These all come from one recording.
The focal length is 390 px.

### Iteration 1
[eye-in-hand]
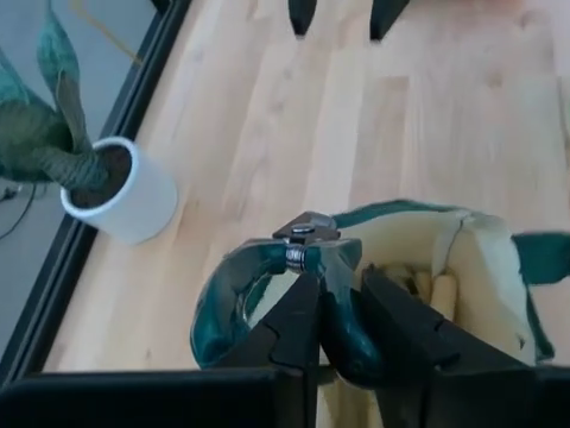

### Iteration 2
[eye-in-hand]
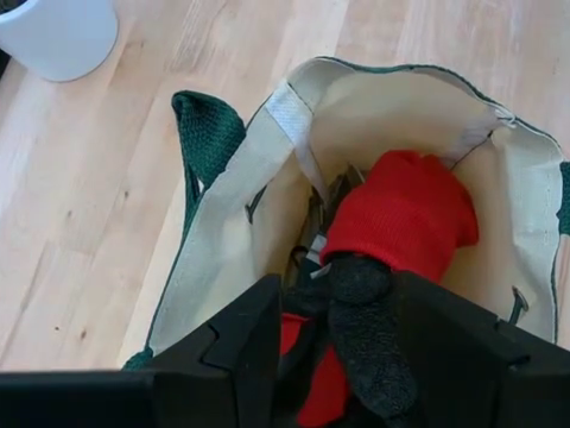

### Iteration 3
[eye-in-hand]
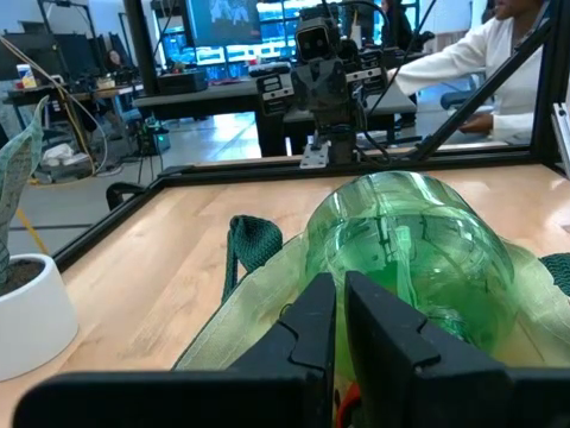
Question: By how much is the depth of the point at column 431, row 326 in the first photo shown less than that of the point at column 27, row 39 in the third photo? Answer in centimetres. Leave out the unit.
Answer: 409.7

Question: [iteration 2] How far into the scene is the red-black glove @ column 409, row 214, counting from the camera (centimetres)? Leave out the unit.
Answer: 14.5

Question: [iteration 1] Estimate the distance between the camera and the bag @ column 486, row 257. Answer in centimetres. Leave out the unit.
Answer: 16.7

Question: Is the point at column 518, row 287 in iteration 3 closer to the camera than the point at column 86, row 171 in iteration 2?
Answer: Yes

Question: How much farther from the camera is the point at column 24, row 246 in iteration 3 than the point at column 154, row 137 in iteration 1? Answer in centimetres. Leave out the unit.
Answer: 236.0

